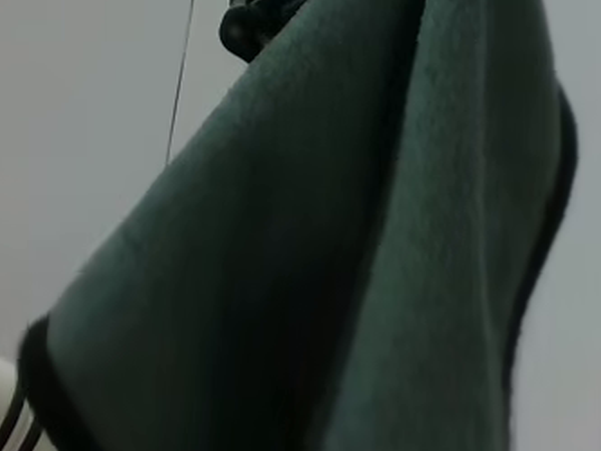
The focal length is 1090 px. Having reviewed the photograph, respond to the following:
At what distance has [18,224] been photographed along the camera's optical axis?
2.561ft

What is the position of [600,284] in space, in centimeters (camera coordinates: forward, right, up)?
(92.5, 25.8, -5.1)

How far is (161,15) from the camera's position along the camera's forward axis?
2.779 ft

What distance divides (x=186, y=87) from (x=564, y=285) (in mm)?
354

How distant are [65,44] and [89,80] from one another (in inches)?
1.19

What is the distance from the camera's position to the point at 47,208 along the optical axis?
0.79 m

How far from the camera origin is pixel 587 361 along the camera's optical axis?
0.91 meters

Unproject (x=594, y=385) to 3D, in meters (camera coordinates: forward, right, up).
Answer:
(0.904, 0.248, -0.135)

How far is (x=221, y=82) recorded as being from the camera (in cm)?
85.3

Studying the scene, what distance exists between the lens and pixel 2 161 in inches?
30.92

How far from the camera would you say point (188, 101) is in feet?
2.76

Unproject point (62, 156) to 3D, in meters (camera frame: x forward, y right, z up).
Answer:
(0.801, -0.169, 0.049)

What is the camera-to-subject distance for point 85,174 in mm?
804

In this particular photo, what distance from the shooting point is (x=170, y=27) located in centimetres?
84.8
